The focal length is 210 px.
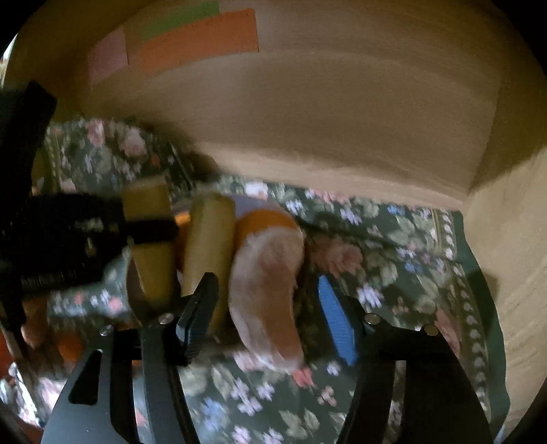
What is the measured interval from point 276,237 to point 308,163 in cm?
16.1

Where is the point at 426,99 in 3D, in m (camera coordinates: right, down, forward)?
(0.183, -0.146, 0.157)

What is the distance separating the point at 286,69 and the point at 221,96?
0.317 ft

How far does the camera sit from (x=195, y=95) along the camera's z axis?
0.819 feet

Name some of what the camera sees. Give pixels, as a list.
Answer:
- wooden side wall [513, 256]

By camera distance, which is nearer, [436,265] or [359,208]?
[436,265]

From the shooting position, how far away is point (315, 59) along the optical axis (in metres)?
0.178

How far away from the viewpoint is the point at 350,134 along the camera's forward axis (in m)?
0.229

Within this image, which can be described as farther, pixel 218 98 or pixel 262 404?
pixel 218 98

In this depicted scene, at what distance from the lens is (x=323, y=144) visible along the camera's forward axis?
251mm

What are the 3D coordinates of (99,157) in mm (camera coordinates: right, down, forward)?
(-257, -106, 234)

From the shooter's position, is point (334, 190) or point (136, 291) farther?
point (334, 190)

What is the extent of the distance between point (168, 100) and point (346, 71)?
262 mm

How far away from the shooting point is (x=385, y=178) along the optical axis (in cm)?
25.0

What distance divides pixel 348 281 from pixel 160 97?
1.216 feet

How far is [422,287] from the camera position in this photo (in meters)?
0.174

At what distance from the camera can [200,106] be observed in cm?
26.0

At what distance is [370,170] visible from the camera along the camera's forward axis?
0.252m
